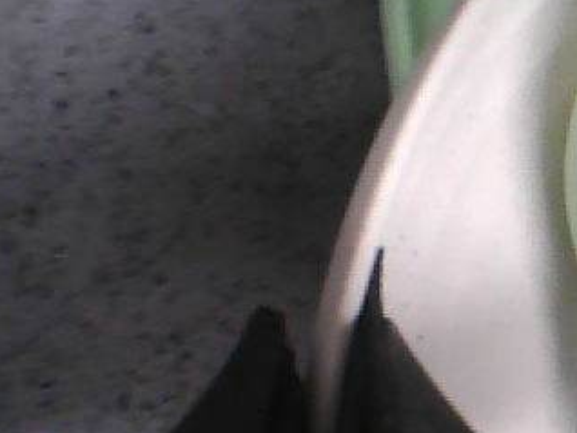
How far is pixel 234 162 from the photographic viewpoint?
19.9cm

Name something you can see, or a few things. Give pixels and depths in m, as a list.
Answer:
- plate (478, 254): 0.152 m

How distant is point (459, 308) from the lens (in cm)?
15.0

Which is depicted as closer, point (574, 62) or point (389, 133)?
point (389, 133)

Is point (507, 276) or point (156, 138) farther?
point (156, 138)

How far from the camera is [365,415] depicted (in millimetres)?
99

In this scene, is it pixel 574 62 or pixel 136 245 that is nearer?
pixel 574 62

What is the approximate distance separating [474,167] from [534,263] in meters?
0.022

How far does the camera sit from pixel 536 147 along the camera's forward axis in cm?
15.7

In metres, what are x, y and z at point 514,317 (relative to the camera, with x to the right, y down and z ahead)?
(0.040, 0.018, 0.156)

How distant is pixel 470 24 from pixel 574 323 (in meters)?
0.066

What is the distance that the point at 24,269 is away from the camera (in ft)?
0.591

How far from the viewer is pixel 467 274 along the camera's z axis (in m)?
0.150

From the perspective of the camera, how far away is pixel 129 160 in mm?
189

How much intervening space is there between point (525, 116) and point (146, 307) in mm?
88

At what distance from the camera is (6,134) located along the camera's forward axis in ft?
0.586

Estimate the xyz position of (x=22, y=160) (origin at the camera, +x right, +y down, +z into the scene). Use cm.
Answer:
(-5.3, -1.1, 18.0)
